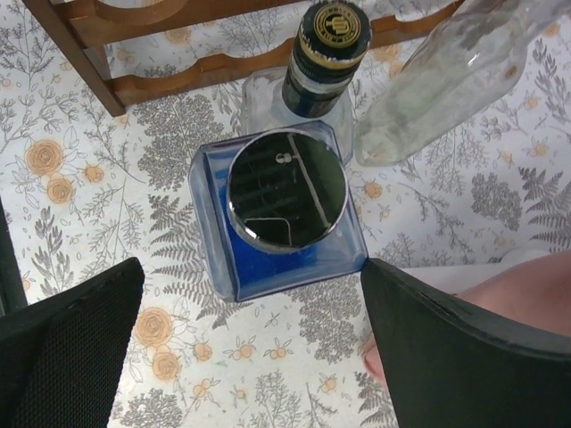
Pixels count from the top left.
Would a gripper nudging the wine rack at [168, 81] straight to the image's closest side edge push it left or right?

Left

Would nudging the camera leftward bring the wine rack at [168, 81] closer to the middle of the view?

Yes

